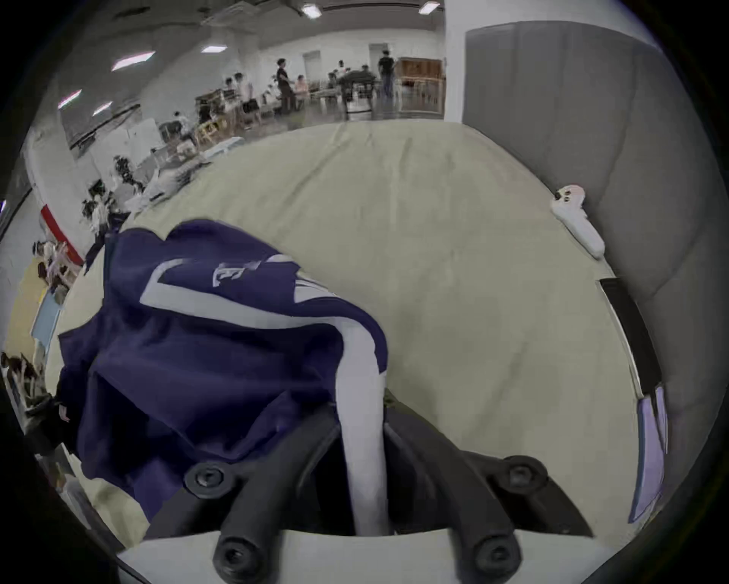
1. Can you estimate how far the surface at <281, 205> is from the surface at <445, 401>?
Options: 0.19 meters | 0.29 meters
0.29 meters
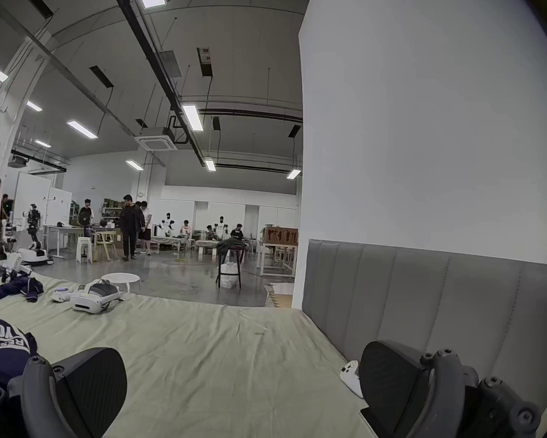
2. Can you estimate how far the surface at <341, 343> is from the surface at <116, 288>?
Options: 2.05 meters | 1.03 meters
1.03 meters
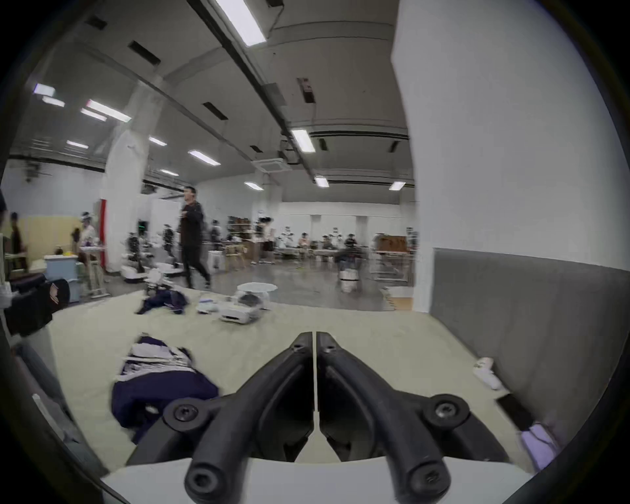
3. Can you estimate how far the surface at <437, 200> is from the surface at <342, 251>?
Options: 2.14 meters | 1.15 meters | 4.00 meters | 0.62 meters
2.14 meters
